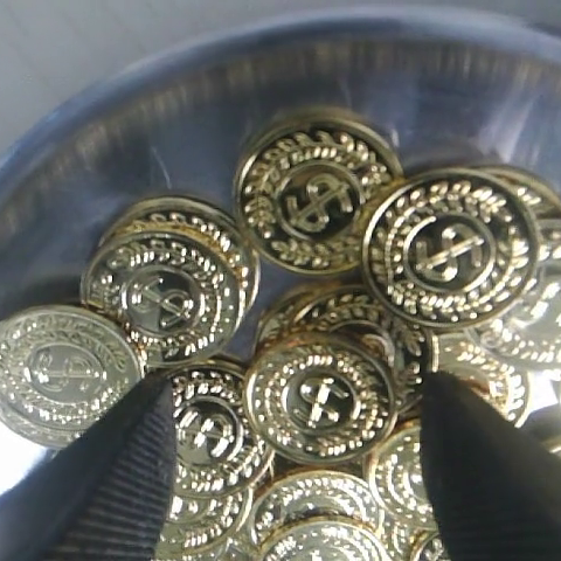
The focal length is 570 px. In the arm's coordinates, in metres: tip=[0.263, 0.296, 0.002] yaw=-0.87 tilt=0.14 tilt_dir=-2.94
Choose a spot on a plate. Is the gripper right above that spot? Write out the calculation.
Plate: pixel (49, 199)
Where the gripper would land: (300, 393)
Error right in the image ≈ -0.054 m
Error up in the image ≈ 0.040 m
Image right, in the arm's axes = (cos(yaw), sin(yaw)) = (cos(-0.87), sin(-0.87)) = (0.645, -0.764)
Image up, in the arm's axes = (-sin(yaw), cos(yaw)) = (0.764, 0.645)
Move = error right * image right + error up * image up = -0.054 * (0.645, -0.764) + 0.040 * (0.764, 0.645) = (-0.004, 0.067) m
Target = tip + move = (0.263, 0.296) + (-0.004, 0.067) = (0.259, 0.363) m
Distance to move = sqrt((-0.004)^2 + 0.067^2) = 0.067 m
Lined up (within 0.02 m)? 0.067 >= 0.02, so no
